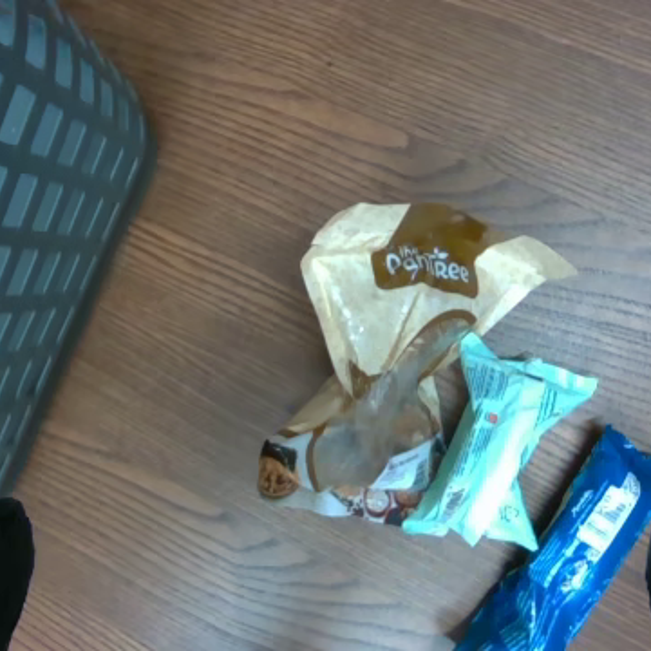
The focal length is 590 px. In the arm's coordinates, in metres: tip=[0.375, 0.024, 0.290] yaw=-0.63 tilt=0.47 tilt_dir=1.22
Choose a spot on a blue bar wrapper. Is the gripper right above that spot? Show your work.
Blue bar wrapper: pixel (530, 621)
Going straight down, the gripper lands at: (387, 390)
Gap right in the image: about 0.083 m
Gap up in the image: about -0.135 m
Image right, in the arm's axes = (cos(yaw), sin(yaw)) = (cos(-0.63), sin(-0.63)) = (0.808, -0.589)
Image up, in the arm's axes = (-sin(yaw), cos(yaw)) = (0.589, 0.808)
Move = gap right * image right + gap up * image up = 0.083 * (0.808, -0.589) + (-0.135) * (0.589, 0.808) = (-0.012, -0.158) m
New position = tip + move = (0.375, 0.024) + (-0.012, -0.158) = (0.363, -0.134) m
Distance to move = sqrt((-0.012)^2 + (-0.158)^2) = 0.158 m
Lined up (within 0.02 m)? 0.158 >= 0.02, so no
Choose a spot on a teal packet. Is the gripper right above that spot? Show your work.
Teal packet: pixel (525, 391)
Going straight down, the gripper lands at: (387, 390)
Gap right in the image: about 0.077 m
Gap up in the image: about -0.002 m
Image right, in the arm's axes = (cos(yaw), sin(yaw)) = (cos(-0.63), sin(-0.63)) = (0.808, -0.589)
Image up, in the arm's axes = (-sin(yaw), cos(yaw)) = (0.589, 0.808)
Move = gap right * image right + gap up * image up = 0.077 * (0.808, -0.589) + (-0.002) * (0.589, 0.808) = (0.061, -0.047) m
New position = tip + move = (0.375, 0.024) + (0.061, -0.047) = (0.436, -0.023) m
Distance to move = sqrt(0.061^2 + (-0.047)^2) = 0.077 m
Lined up (within 0.02 m)? 0.077 >= 0.02, so no
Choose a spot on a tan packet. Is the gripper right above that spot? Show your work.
Tan packet: pixel (416, 277)
Going straight down, the gripper lands at: (387, 390)
Gap right in the image: about 0.015 m
Gap up in the image: about 0.061 m
Image right, in the arm's axes = (cos(yaw), sin(yaw)) = (cos(-0.63), sin(-0.63)) = (0.808, -0.589)
Image up, in the arm's axes = (-sin(yaw), cos(yaw)) = (0.589, 0.808)
Move = gap right * image right + gap up * image up = 0.015 * (0.808, -0.589) + 0.061 * (0.589, 0.808) = (0.048, 0.040) m
New position = tip + move = (0.375, 0.024) + (0.048, 0.040) = (0.423, 0.064) m
Distance to move = sqrt(0.048^2 + 0.040^2) = 0.062 m
Lined up (within 0.02 m)? 0.062 >= 0.02, so no
